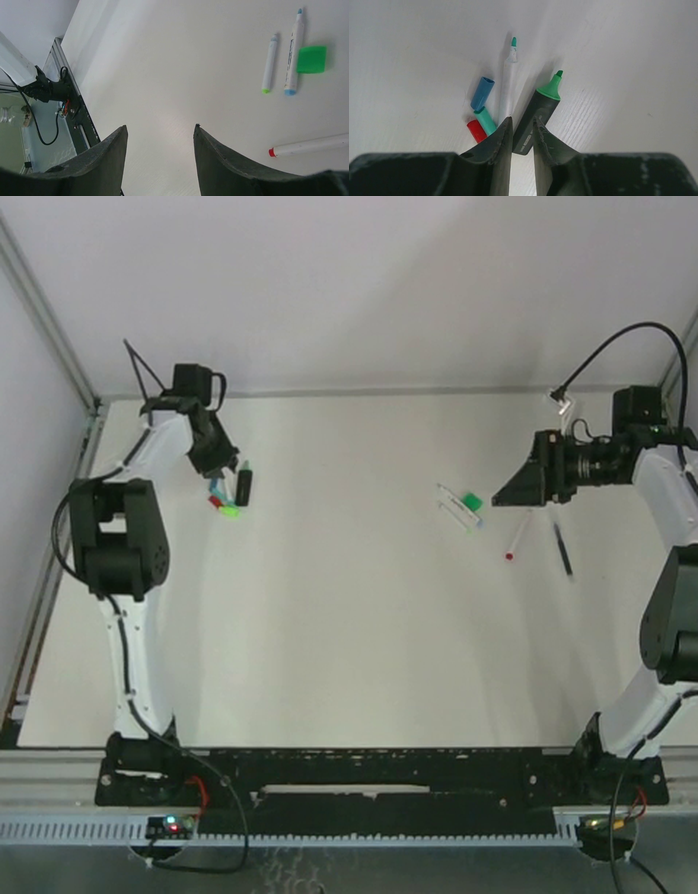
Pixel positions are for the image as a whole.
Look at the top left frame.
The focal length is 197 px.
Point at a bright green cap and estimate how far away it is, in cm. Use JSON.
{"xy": [311, 58], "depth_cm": 23.2}
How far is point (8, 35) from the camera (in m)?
0.733
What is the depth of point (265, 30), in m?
0.279
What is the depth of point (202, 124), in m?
0.333
